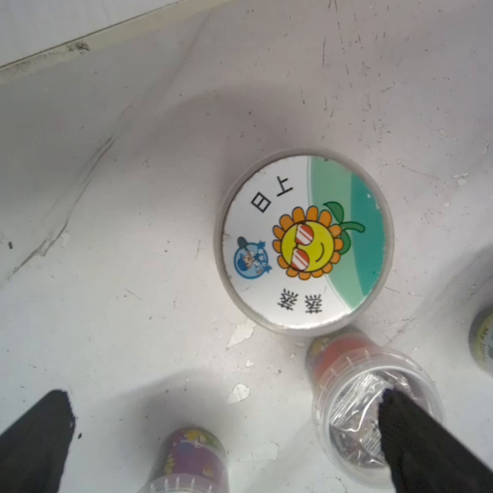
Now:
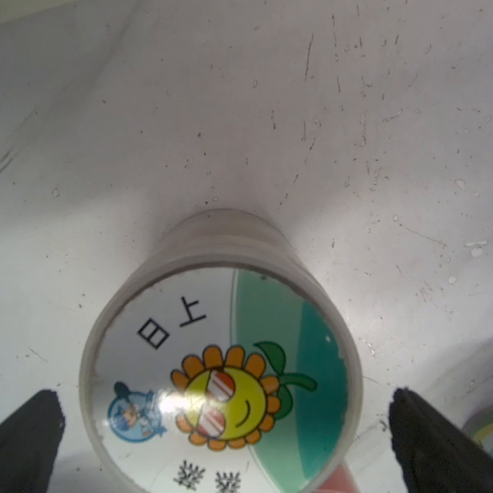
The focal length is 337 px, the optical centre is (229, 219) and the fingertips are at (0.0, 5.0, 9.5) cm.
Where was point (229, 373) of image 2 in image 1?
[309, 225]
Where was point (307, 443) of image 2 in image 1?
[362, 270]
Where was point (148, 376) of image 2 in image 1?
[258, 231]
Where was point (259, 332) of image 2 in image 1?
[326, 195]
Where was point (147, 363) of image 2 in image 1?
[258, 222]
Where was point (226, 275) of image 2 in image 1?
[303, 160]
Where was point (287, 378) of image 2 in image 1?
[346, 225]
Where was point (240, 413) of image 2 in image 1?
[317, 252]
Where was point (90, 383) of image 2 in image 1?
[221, 239]
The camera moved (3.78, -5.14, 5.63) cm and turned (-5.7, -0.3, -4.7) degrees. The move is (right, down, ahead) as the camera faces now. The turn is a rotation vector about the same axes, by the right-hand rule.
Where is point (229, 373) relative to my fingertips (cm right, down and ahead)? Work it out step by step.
In image 1: (309, 225)
Lens distortion: small
With the camera's turn undone = (309, 225) rotated by (5.7, 0.3, 4.7) degrees = (312, 198)
Disparity in y = 198 − 373 = -175 px
Pixels from centre = 198 − 219 = -21 px
Depth = (focal length × move down − pixels from centre × move ahead) / disparity = (337 × (-5.14) − (-21) × 5.63) / (-175) = (-1732.18 − (-118.23)) / (-175) = -1613.95 / (-175) = 9.2 cm
Right of the camera ≈ 0.0 cm
Down from the camera ≈ 3.9 cm
From the fingertips = (right, down, depth) − fingertips = (0.0, 3.9, 9.2) − (0.0, 5.0, 9.5) = (0.0, -1.1, -0.3) cm
Would the fingertips close on that exact spot? maybe
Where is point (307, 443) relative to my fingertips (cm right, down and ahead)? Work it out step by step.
In image 1: (362, 270)
Lens distortion: small
With the camera's turn undone = (362, 270) rotated by (5.7, 0.3, 4.7) degrees = (359, 247)
Disparity in y = 247 − 443 = -196 px
Pixels from centre = 247 − 219 = 28 px
Depth = (focal length × move down − pixels from centre × move ahead) / disparity = (337 × (-5.14) − 28 × 5.63) / (-196) = (-1732.18 − 157.64) / (-196) = -1889.82 / (-196) = 9.6 cm
Right of the camera ≈ 2.3 cm
Down from the camera ≈ 6.0 cm
From the fingertips = (right, down, depth) − fingertips = (2.3, 6.0, 9.6) − (0.0, 5.0, 9.5) = (2.3, 1.0, 0.1) cm
Would the fingertips close on that exact spot? maybe
